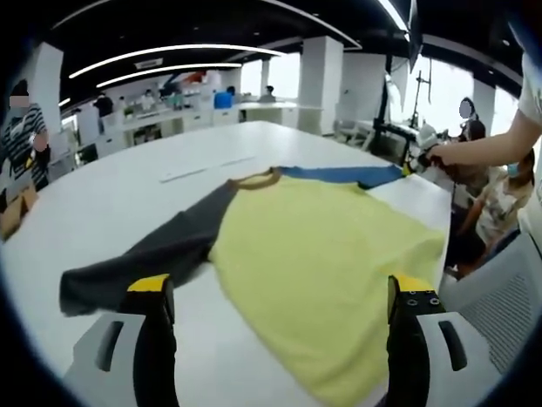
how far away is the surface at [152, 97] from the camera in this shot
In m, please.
roughly 4.098m
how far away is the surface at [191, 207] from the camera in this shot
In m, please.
roughly 0.330m
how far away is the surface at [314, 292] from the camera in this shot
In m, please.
roughly 0.193m
